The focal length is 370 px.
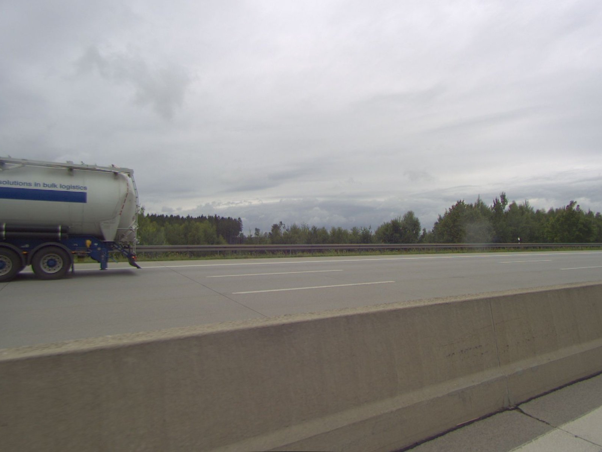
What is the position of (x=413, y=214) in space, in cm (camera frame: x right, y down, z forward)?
(2392, -235, 7945)

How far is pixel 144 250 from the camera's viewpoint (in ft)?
44.8

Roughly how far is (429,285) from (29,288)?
11.4 metres

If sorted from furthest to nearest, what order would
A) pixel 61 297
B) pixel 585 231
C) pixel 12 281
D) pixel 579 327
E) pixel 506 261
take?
pixel 585 231
pixel 506 261
pixel 12 281
pixel 61 297
pixel 579 327

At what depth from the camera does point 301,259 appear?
62.9 feet

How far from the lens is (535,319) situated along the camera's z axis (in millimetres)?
3744

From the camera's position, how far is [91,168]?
41.8 feet

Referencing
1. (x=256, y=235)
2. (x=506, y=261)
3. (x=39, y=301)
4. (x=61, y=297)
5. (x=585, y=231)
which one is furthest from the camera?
(x=256, y=235)

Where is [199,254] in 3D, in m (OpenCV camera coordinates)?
(-5.65, 1.52, 20.50)

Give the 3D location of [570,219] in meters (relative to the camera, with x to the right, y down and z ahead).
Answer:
(37.91, -0.89, 52.83)

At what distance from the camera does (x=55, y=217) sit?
39.3 feet

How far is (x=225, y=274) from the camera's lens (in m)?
13.2

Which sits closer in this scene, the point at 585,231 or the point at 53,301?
the point at 53,301

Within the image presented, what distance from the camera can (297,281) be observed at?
11.8 metres

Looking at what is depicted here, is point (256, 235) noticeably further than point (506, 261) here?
Yes

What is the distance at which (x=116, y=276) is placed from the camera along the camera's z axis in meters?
12.0

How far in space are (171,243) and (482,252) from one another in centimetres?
2357

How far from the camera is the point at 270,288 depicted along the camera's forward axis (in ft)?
34.7

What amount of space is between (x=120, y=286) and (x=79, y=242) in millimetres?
3748

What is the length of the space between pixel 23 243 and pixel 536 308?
45.1 ft

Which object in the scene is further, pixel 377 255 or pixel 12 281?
pixel 377 255

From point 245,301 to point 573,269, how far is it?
1629cm

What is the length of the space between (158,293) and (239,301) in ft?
7.58
